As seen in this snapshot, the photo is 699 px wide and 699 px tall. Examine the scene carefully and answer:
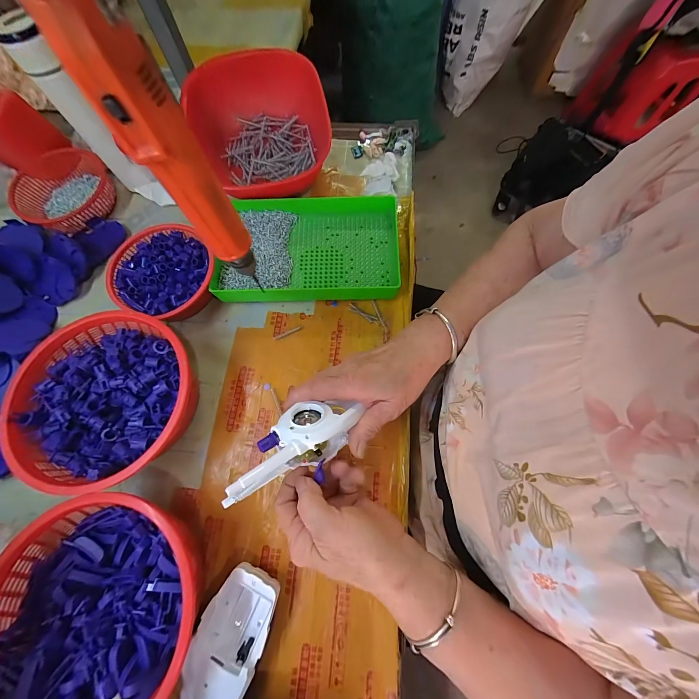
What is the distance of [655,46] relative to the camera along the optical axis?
1.04m

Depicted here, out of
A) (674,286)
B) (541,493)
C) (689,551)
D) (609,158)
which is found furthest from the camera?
(609,158)

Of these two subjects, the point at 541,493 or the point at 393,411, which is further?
the point at 393,411

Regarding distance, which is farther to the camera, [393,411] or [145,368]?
[145,368]

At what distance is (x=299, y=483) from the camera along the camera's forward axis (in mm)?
269

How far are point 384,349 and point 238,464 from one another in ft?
0.71

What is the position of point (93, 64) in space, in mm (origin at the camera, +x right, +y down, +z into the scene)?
(-106, -118, 123)

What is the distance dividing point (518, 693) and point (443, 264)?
1259mm

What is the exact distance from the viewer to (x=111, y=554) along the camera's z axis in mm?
283

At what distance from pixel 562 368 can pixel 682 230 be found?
0.10m

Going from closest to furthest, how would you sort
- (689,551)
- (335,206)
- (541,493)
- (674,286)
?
1. (689,551)
2. (674,286)
3. (541,493)
4. (335,206)

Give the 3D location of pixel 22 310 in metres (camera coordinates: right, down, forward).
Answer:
(-0.451, -0.053, 0.410)

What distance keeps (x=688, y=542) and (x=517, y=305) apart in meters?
0.17

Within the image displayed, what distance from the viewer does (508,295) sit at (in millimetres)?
316

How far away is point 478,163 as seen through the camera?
1384mm

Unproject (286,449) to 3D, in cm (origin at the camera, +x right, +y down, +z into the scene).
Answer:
(-5.3, 8.4, 24.9)

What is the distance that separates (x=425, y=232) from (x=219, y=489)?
121.4 cm

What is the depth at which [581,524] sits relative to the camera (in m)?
0.17

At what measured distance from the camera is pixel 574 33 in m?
1.21

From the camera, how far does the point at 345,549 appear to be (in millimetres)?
220

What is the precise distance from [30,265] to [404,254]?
525 mm

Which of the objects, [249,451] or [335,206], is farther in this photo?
[335,206]

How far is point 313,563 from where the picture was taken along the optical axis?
23.0 cm
